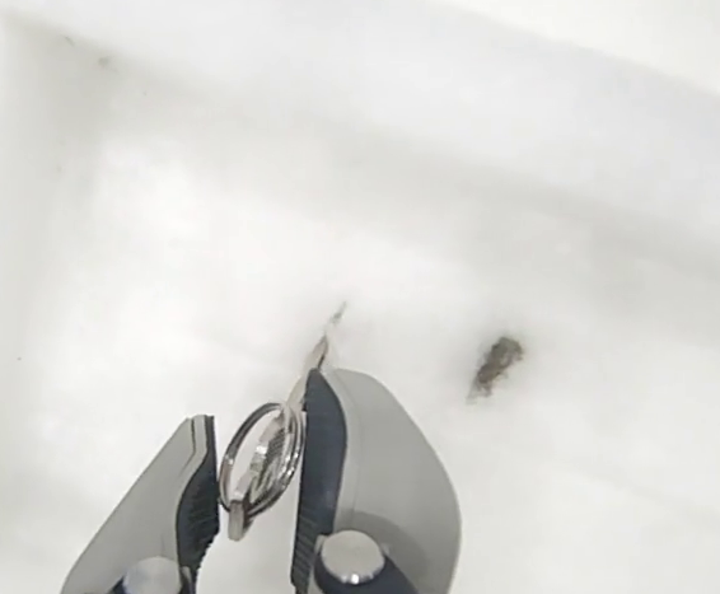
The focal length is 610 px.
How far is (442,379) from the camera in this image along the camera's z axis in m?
0.147

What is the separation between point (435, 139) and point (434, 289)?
3.3 centimetres

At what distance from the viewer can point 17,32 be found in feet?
0.480

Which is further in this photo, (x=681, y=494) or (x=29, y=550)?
(x=29, y=550)

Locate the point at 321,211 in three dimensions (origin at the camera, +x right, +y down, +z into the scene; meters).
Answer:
(-0.010, -0.019, 0.149)

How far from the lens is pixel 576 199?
14.7 cm

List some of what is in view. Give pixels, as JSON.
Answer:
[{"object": "key", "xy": [257, 462]}]

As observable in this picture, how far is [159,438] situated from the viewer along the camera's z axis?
15.6 cm

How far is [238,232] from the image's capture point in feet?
0.491

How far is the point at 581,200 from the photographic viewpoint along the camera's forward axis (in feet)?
0.483

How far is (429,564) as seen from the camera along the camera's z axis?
8.6 cm

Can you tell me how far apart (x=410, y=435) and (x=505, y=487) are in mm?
54

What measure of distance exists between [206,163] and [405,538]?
0.332 feet

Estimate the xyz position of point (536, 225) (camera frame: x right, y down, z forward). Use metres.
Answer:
(0.038, -0.015, 0.147)

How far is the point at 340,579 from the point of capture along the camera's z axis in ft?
0.245

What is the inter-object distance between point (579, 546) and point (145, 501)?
4.06 inches
